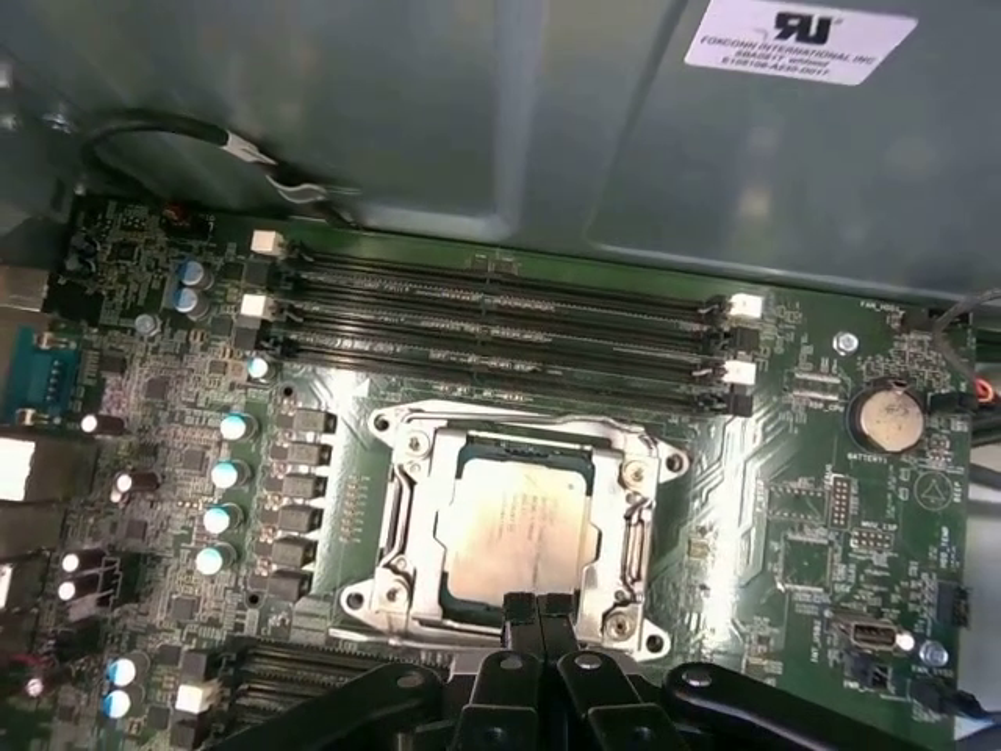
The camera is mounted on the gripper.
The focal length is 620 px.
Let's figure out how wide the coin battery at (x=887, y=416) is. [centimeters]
2.4

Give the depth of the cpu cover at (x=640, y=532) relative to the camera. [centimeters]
19.1

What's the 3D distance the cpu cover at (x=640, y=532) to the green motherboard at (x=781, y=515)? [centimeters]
4.7

